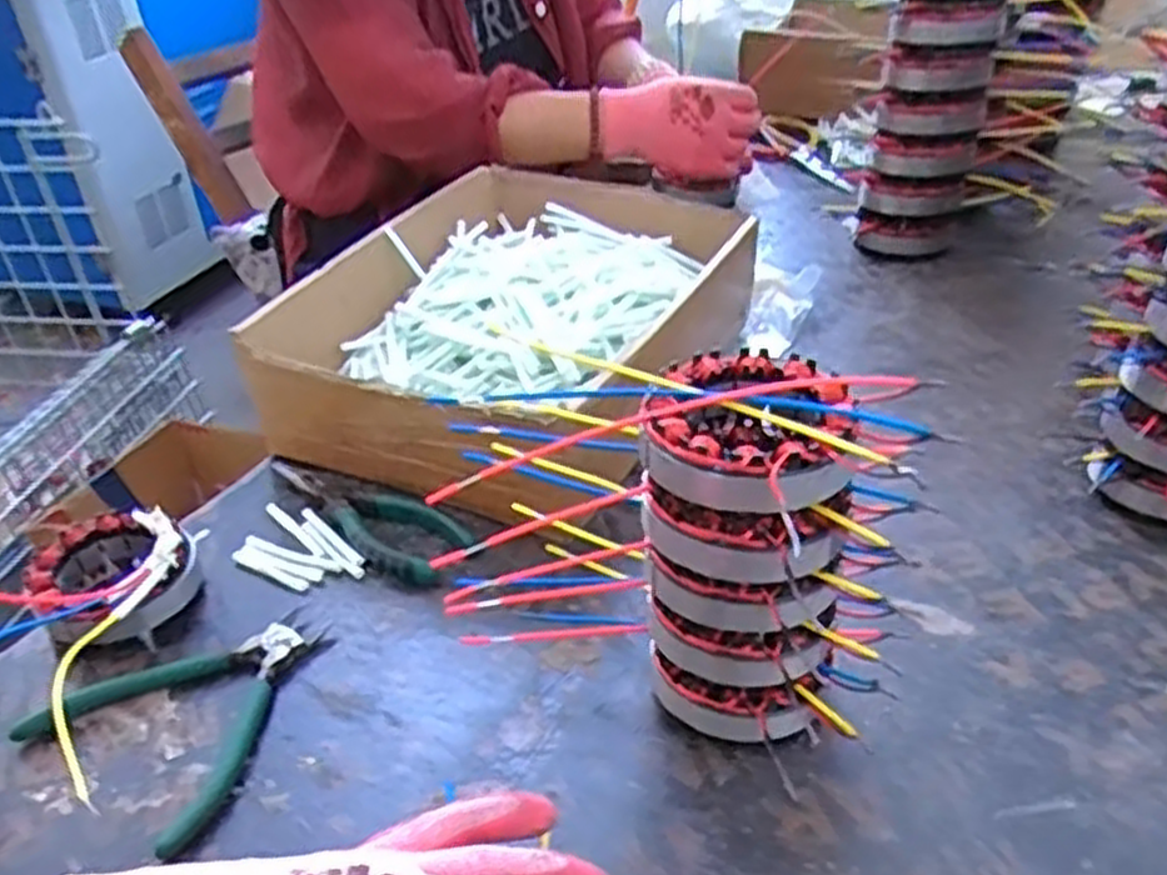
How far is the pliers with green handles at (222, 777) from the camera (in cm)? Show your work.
Edge pixels: (328, 639), (154, 854)
True size ≈ 14.0 cm
Size in pixels = √((328 - 154)² + (854 - 639)²) = 277 px
Focal length ≈ 980 px
Depth = focal length · true size / size in pixels = 980 · 14.0 / 277 = 49.5 cm
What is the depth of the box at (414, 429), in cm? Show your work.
Edge pixels: (231, 338), (740, 338)
True size ≈ 36.5 cm
Size in pixels = 740 - 231 = 509 px
Depth = focal length · true size / size in pixels = 980 · 36.5 / 509 = 70.3 cm
